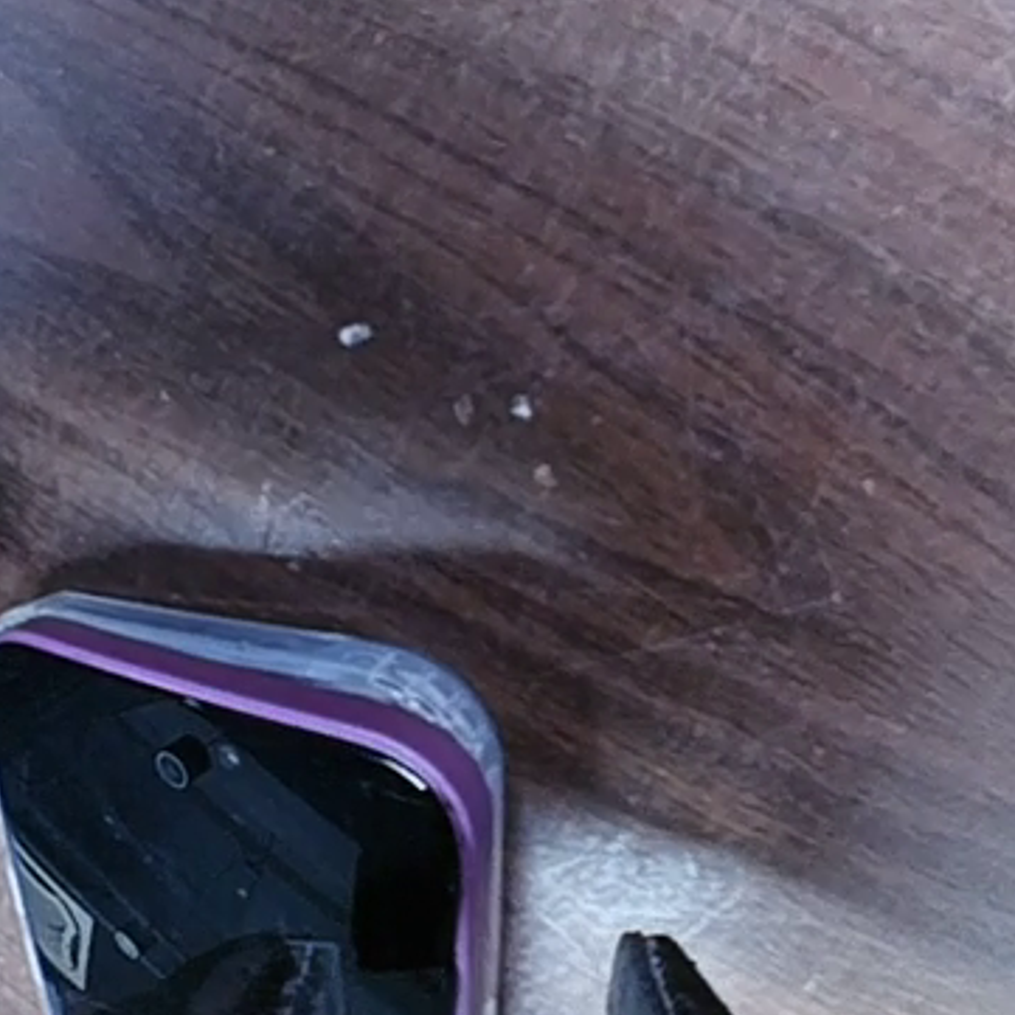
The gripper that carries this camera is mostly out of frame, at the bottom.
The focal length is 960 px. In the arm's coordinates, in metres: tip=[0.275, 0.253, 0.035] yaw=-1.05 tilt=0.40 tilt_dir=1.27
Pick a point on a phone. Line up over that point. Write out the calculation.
Phone: pixel (220, 785)
Going straight down, the gripper lands at: (493, 939)
Offset right in the picture: about -0.031 m
Offset up in the picture: about 0.018 m
Picture right, in the arm's axes = (cos(yaw), sin(yaw)) = (cos(-1.05), sin(-1.05)) = (0.498, -0.867)
Picture up, in the arm's axes = (-sin(yaw), cos(yaw)) = (0.867, 0.498)
Move = offset right * picture right + offset up * picture up = -0.031 * (0.498, -0.867) + 0.018 * (0.867, 0.498) = (0.000, 0.036) m
New position = tip + move = (0.275, 0.253) + (0.000, 0.036) = (0.275, 0.289) m
Length of the move = sqrt(0.000^2 + 0.036^2) = 0.036 m
Lined up already (within 0.02 m)? 0.036 >= 0.02, so no
